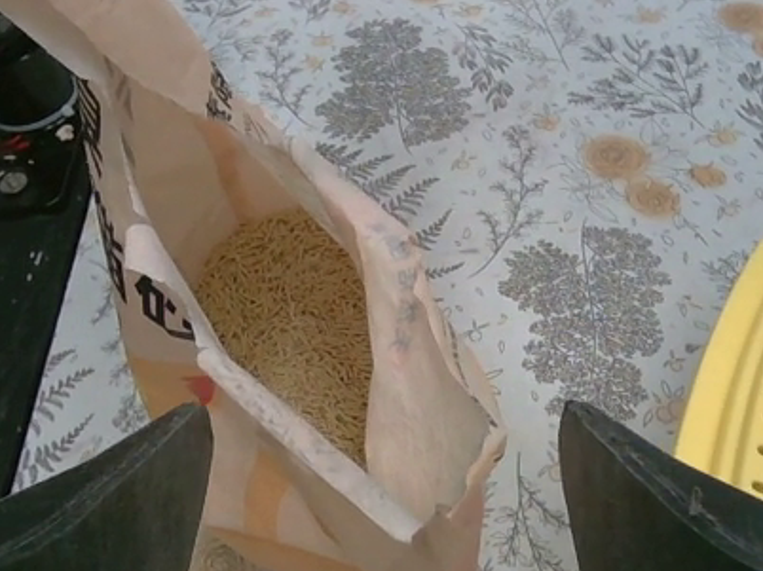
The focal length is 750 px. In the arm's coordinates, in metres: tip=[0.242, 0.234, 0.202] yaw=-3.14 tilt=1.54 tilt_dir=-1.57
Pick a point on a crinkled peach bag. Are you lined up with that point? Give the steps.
Crinkled peach bag: at (435, 427)
Going straight down, the gripper lands at: (386, 427)
Offset right in the image ~ 0.010 m
Offset up in the image ~ -0.002 m
Image right, in the arm's axes = (cos(yaw), sin(yaw)) = (cos(-3.14), sin(-3.14)) = (-1.000, -0.002)
Image up, in the arm's axes = (-sin(yaw), cos(yaw)) = (0.002, -1.000)
Move = offset right * image right + offset up * image up = 0.010 * (-1.000, -0.002) + (-0.002) * (0.002, -1.000) = (-0.010, 0.002) m
Target = tip + move = (0.242, 0.234) + (-0.010, 0.002) = (0.232, 0.236) m
Length of the move = sqrt((-0.010)**2 + 0.002**2) = 0.010 m
Lined up (within 0.02 m)? 0.010 < 0.02, so yes
